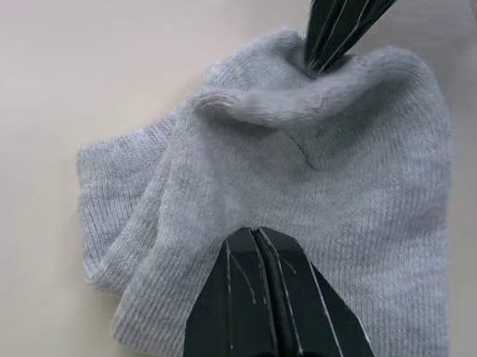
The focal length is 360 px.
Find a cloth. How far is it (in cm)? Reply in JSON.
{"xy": [332, 160], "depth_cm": 11.1}
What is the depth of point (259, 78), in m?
0.119
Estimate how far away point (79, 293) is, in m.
0.095
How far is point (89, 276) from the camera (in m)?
0.091
